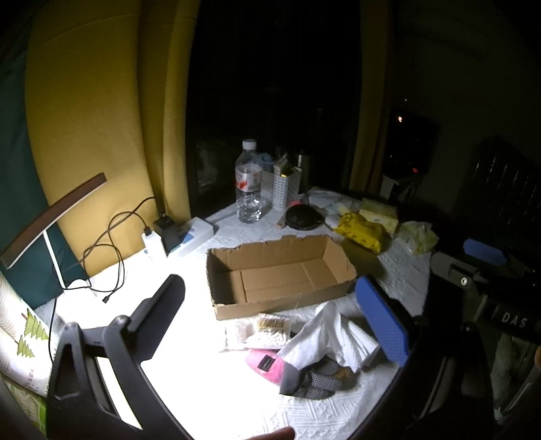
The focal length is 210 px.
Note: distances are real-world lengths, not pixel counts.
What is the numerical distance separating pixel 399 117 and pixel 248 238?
6.050 ft

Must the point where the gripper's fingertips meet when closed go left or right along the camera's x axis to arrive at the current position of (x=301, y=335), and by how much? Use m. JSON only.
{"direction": "right", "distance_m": 0.044}

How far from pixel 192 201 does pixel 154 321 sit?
0.522 meters

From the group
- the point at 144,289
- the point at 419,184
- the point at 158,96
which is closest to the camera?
the point at 158,96

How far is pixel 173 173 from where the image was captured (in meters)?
0.382

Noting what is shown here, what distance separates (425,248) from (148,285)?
72.4 cm

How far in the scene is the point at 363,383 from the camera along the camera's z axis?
0.751ft

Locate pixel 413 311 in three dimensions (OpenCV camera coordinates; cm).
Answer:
(31.5, 20.5, 33.9)

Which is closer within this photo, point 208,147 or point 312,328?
point 312,328

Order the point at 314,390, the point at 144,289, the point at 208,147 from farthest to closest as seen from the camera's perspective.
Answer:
the point at 208,147 → the point at 144,289 → the point at 314,390

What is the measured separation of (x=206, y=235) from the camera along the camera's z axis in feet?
1.606

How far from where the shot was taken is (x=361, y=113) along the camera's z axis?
2.451 ft

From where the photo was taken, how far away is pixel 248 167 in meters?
0.479

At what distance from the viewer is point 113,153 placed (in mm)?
257

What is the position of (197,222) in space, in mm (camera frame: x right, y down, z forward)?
(-185, 11, 512)

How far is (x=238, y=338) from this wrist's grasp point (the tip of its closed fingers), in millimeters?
211

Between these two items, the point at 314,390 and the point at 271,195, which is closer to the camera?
the point at 314,390

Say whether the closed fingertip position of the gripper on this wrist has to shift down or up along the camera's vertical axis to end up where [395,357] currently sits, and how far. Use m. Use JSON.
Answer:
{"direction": "down", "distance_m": 0.024}

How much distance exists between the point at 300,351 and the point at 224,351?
12.7 centimetres

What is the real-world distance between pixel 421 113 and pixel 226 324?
216.5cm

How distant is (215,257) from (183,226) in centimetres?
16.4

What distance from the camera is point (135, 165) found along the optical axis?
305 mm

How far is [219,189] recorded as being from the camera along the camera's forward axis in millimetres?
703

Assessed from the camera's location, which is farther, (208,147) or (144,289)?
(208,147)

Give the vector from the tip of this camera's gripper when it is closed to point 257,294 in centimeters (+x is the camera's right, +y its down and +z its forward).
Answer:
(-2.3, 11.1, 24.8)

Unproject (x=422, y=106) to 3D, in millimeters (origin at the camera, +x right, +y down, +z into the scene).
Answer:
(1426, -1044, 1323)

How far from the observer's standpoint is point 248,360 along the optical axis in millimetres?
251
